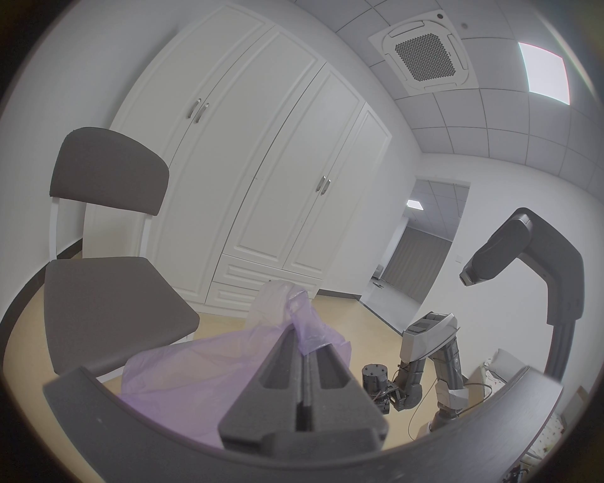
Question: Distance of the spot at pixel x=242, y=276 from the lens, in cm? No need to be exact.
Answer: About 93 centimeters.

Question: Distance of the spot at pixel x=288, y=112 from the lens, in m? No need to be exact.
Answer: Roughly 0.73 meters.

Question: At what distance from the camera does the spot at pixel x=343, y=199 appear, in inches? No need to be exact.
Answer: The spot at pixel x=343, y=199 sits about 43 inches away.

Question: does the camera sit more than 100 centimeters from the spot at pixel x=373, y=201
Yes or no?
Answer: yes

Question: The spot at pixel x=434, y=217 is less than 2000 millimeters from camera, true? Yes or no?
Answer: no

